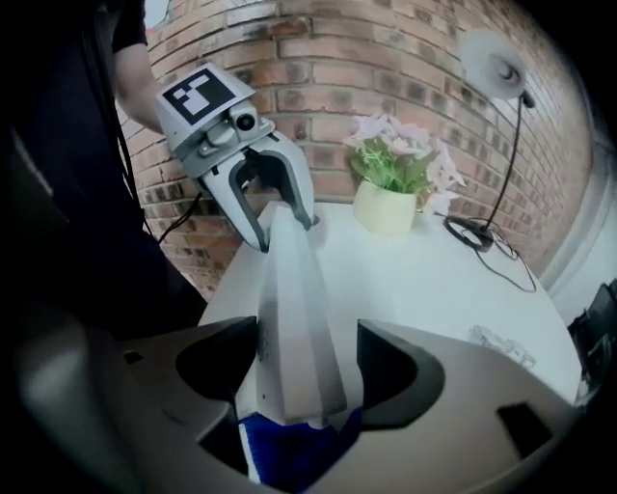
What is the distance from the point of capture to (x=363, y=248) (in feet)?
0.70

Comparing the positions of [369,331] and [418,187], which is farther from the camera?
[418,187]

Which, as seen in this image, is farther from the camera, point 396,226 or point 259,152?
point 396,226

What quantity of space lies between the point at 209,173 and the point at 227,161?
0.066 ft

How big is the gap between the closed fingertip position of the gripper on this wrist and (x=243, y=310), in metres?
0.06

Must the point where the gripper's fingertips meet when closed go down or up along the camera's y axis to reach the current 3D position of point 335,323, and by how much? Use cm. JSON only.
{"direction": "down", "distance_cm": 1.9}

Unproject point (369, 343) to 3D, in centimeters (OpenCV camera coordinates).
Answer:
(3.5, 5.4, 6.7)

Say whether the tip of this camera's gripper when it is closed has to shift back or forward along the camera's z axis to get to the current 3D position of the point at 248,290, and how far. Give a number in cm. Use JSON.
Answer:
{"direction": "forward", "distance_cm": 4.0}

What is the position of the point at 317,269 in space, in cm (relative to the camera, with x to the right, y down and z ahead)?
(1.3, 3.0, 17.6)

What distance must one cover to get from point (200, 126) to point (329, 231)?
0.721 feet

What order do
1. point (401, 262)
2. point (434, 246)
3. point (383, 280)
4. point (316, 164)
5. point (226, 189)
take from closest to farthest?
1. point (226, 189)
2. point (383, 280)
3. point (401, 262)
4. point (434, 246)
5. point (316, 164)

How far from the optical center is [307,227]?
0.15 meters

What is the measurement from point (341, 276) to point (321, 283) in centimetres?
2.7

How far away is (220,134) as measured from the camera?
10.2 cm

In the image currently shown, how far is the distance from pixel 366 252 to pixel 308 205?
120mm

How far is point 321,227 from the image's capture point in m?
0.26

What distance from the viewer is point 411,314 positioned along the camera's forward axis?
0.416 ft

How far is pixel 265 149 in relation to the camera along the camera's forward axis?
0.423ft

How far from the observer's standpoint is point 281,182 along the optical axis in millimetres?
162

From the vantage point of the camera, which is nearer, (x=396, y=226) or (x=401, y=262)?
(x=401, y=262)

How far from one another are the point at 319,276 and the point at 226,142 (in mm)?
172

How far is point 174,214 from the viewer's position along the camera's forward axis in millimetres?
382

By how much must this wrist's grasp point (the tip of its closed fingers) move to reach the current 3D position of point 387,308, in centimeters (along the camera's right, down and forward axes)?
(9.1, 1.3, 2.8)

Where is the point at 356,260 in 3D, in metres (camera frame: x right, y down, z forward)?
(0.067, 0.020, 0.192)

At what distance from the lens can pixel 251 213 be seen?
5.00 inches

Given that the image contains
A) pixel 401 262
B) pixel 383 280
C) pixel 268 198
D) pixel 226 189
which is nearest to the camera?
pixel 226 189

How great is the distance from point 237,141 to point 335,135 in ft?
0.75
